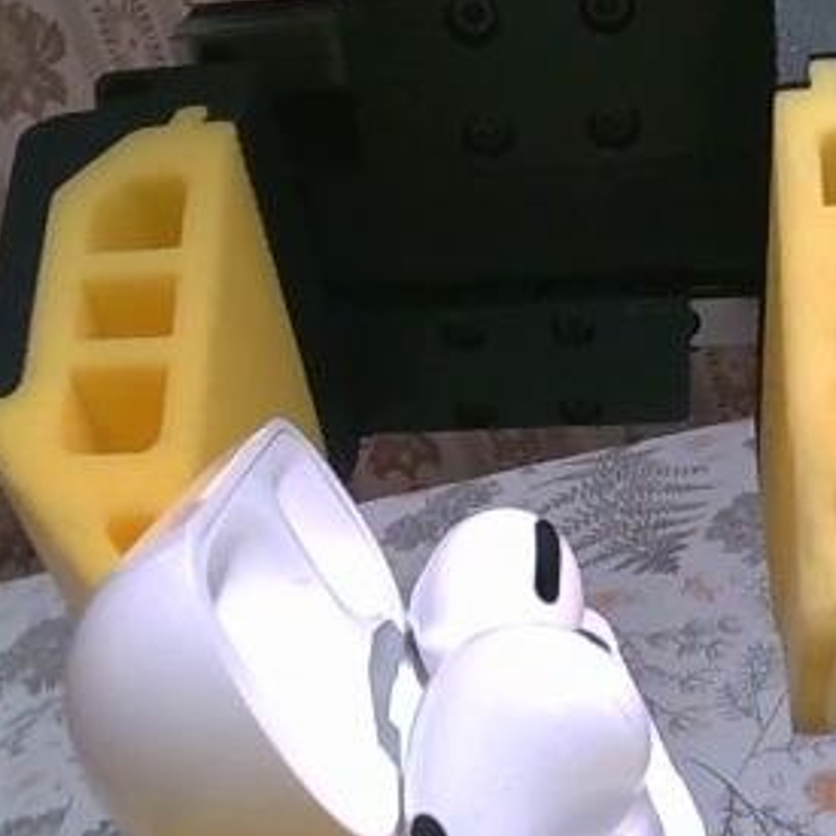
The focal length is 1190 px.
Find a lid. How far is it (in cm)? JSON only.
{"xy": [238, 664], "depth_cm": 6.3}
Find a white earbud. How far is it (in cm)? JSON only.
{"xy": [530, 749], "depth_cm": 6.8}
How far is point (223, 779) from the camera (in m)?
0.062
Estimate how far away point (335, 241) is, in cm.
16.3
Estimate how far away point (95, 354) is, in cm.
11.8
